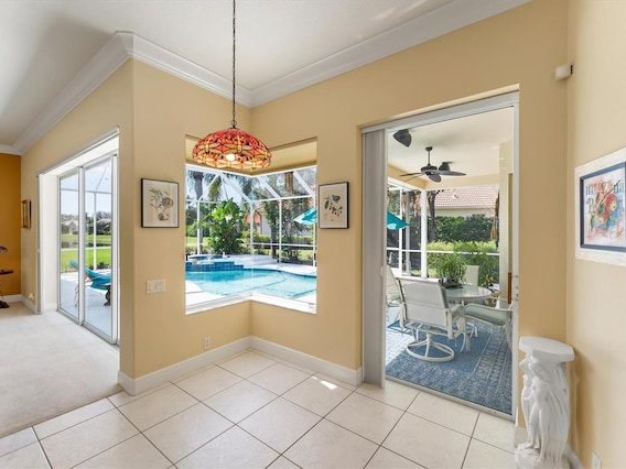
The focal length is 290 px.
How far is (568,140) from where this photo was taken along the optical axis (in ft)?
5.81

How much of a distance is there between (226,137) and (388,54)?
5.66ft

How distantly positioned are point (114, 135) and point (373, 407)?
3.43 metres

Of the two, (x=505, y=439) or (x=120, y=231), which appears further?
(x=120, y=231)

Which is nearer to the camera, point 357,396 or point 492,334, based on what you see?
point 357,396

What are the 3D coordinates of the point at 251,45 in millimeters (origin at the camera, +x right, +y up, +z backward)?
(-545, 1683, -2580)

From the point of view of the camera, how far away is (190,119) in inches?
116

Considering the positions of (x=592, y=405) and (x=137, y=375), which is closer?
(x=592, y=405)

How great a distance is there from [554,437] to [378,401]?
1216mm

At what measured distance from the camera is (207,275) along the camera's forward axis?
337 cm

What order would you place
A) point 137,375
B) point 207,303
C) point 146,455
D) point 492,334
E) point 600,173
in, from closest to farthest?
point 600,173 < point 146,455 < point 137,375 < point 207,303 < point 492,334

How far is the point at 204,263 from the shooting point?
11.1 ft

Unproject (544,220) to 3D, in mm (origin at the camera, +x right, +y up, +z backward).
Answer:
(1491, 88, -1869)

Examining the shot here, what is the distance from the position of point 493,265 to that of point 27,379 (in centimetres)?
501

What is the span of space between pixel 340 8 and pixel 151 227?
93.5 inches

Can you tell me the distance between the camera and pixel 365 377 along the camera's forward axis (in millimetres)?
2779

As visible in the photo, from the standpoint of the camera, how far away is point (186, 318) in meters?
2.93

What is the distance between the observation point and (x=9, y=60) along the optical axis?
2788 mm

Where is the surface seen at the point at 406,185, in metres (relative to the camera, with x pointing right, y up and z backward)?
(1.37, 0.72, -4.28)

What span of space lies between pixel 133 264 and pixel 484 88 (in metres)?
3.09

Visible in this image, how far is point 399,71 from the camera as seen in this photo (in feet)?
8.04

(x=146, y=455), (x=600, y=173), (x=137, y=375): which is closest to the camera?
(x=600, y=173)

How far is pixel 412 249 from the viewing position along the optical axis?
4041mm
